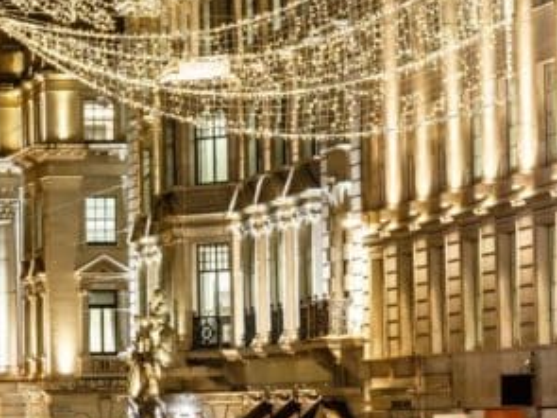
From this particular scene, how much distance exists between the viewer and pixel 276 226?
6986 centimetres

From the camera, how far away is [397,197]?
60569 mm

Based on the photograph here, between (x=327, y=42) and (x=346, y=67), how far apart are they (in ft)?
2.53

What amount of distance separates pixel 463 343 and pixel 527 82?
637 cm

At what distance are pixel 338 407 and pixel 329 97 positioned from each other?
7083 millimetres

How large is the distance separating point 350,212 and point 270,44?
646 centimetres

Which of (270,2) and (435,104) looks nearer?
(435,104)

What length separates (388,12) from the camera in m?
60.3

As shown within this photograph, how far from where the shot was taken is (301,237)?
223ft

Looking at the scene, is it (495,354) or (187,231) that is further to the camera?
(187,231)

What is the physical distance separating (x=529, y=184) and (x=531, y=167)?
1.10 ft

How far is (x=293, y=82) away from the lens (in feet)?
213

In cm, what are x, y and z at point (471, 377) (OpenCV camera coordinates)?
(371, 324, 5537)

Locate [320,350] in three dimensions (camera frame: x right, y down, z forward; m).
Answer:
(0.95, 3.25, 65.73)

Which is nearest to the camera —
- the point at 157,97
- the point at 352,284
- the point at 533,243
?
the point at 533,243

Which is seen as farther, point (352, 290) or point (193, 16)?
point (193, 16)

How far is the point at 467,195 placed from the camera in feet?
182

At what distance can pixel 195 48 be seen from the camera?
75.5 metres

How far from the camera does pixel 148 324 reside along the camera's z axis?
262 feet

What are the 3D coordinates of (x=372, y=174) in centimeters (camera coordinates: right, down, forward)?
(206, -74, 6229)

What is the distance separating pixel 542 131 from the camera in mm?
51751

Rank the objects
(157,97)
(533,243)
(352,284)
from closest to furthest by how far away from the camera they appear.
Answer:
(533,243) → (352,284) → (157,97)

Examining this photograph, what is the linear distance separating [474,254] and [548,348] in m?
4.95
